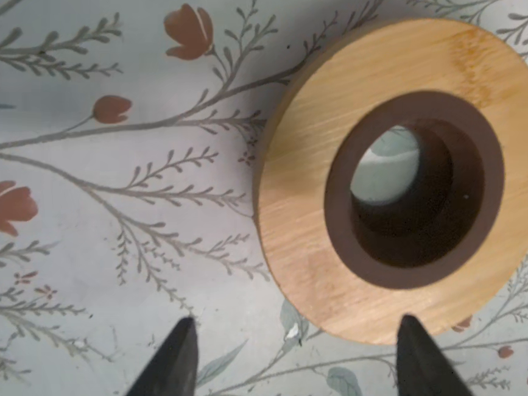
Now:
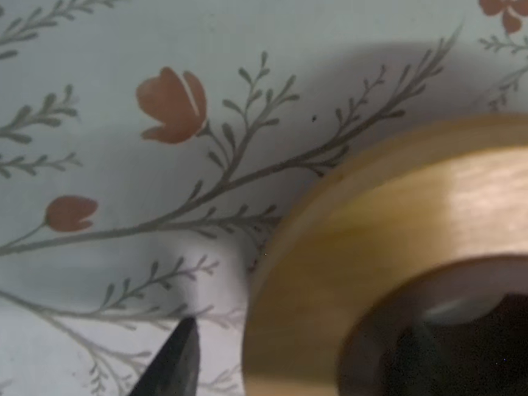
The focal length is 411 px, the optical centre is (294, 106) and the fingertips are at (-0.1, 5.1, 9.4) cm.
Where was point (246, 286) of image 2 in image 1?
[237, 172]
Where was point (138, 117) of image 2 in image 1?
[164, 39]
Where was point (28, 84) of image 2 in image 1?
[88, 10]
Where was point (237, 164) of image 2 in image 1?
[233, 78]
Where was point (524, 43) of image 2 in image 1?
[432, 0]
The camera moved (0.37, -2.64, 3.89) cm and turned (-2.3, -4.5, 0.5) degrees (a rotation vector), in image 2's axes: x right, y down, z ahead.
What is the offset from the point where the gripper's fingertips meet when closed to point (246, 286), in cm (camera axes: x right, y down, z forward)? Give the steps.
Same point in image 1: (237, 172)
Lens distortion: small
Corrected for the turn = (237, 172) rotated by (2.3, 4.5, -0.5) degrees = (270, 155)
Shift in y = 155 - 286 = -131 px
Pixels from centre = 155 - 106 = 49 px
Depth = (focal length * move down - pixels from centre * move ahead) / shift = (411 * (-2.64) - 49 * 3.89) / (-131) = (-1085.04 - 190.61) / (-131) = -1275.65 / (-131) = 9.7 cm
Right of the camera: about -1.1 cm
Down from the camera: about 4.0 cm
From the fingertips = (right, down, depth) - fingertips = (-1.1, 4.0, 9.7) - (-0.1, 5.1, 9.4) = (-1.0, -1.1, 0.3) cm
Between the fingers? maybe
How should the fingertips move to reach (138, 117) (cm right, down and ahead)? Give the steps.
Same point in image 1: (164, 39)
Lens distortion: small
Corrected for the turn = (164, 39) rotated by (2.3, 4.5, -0.5) degrees = (197, 25)
Shift in y = 25 - 117 = -92 px
Pixels from centre = 25 - 106 = -81 px
Depth = (focal length * move down - pixels from centre * move ahead) / shift = (411 * (-2.64) - (-81) * 3.89) / (-92) = (-1085.04 - (-315.09)) / (-92) = -769.95 / (-92) = 8.4 cm
Right of the camera = (x - centre x) * depth / focal length = (138 - 294) * 8.4 / 411 = -3.2 cm
Down from the camera = (y - centre y) * depth / focal length = (117 - 106) * 8.4 / 411 = 0.2 cm
From the fingertips = (right, down, depth) - fingertips = (-3.2, 0.2, 8.4) - (-0.1, 5.1, 9.4) = (-3.1, -4.9, -1.0) cm
Between the fingers? no
